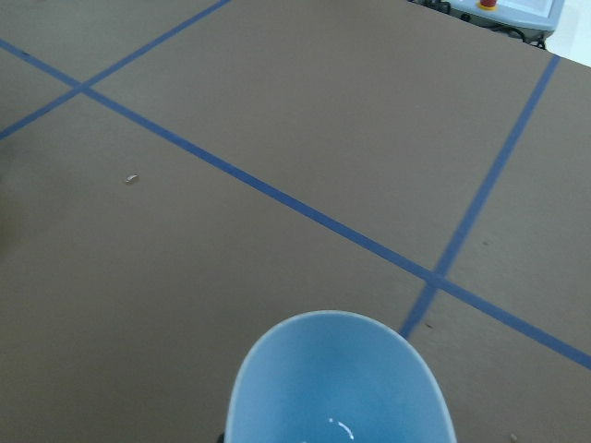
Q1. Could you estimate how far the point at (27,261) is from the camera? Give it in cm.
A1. 31.4 cm.

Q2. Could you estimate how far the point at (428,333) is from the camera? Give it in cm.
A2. 29.5 cm.

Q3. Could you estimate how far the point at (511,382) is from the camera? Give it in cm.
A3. 27.6 cm.

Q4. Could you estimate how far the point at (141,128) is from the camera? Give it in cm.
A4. 41.0 cm.

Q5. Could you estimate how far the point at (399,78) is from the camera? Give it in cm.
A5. 48.2 cm.

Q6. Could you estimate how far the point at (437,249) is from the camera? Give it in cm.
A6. 33.9 cm.

